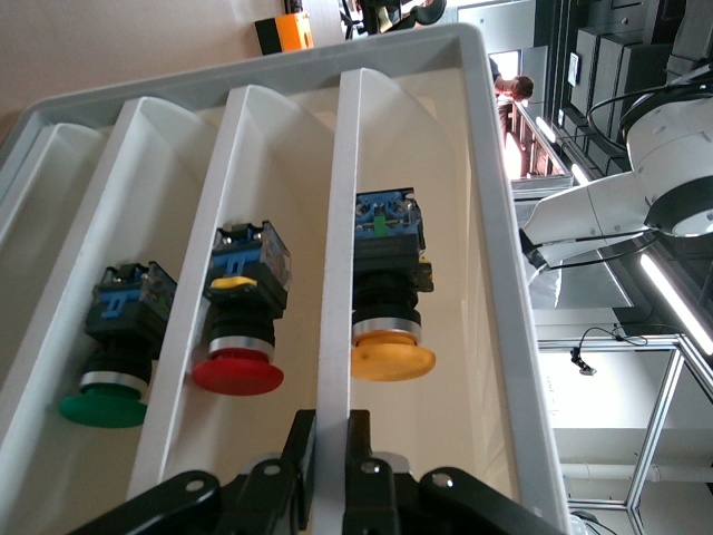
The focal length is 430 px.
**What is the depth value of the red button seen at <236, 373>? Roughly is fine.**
18 centimetres

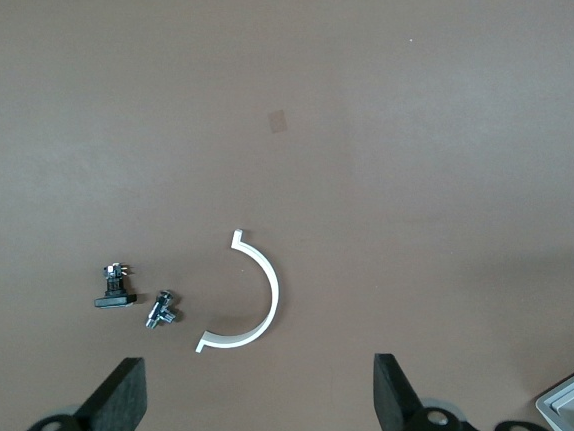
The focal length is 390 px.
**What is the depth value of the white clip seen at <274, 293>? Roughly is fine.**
57 centimetres

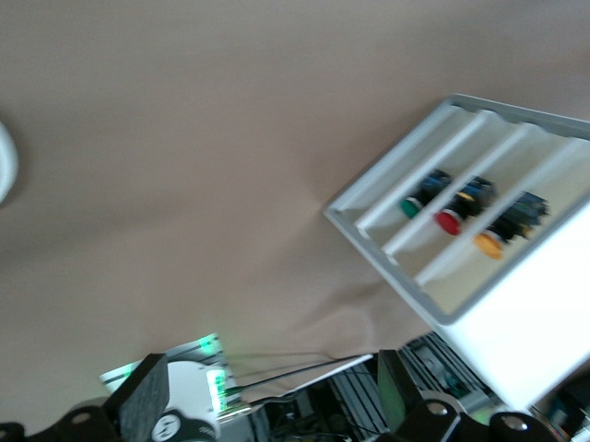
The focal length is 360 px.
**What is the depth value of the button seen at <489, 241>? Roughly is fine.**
39 centimetres

